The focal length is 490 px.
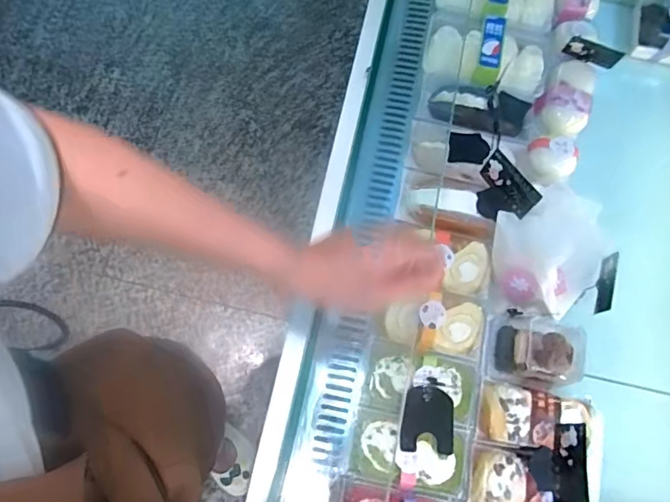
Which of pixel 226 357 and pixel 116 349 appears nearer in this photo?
pixel 116 349

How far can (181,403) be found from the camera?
48.7 cm

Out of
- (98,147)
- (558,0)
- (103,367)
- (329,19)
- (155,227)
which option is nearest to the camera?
(98,147)

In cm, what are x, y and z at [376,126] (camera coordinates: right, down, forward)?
(7.2, -21.5, 84.1)

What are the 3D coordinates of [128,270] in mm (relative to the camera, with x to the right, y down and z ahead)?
(-588, 55, 1387)

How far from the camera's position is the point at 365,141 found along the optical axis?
830 millimetres

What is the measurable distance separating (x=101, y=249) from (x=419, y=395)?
109.8 cm

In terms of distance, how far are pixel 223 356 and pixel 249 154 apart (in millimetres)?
615

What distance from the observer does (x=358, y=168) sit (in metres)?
0.815

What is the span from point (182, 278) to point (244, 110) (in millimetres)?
570

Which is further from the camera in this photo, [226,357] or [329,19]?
[329,19]

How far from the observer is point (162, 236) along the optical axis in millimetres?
356

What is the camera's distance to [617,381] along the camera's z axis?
73.2cm

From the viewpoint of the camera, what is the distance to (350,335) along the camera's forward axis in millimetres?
703

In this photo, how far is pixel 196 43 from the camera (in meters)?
1.618

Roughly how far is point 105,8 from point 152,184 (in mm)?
1686

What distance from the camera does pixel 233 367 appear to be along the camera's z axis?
1.319m

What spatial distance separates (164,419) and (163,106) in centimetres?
129.3

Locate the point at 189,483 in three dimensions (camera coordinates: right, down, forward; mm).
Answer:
(-157, 252, 527)

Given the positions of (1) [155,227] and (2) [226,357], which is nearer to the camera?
(1) [155,227]

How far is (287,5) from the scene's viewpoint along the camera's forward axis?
66.12 inches

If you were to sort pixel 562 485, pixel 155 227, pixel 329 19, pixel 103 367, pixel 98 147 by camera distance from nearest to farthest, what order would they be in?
pixel 98 147 < pixel 155 227 < pixel 103 367 < pixel 562 485 < pixel 329 19

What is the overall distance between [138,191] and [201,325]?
3.503 feet
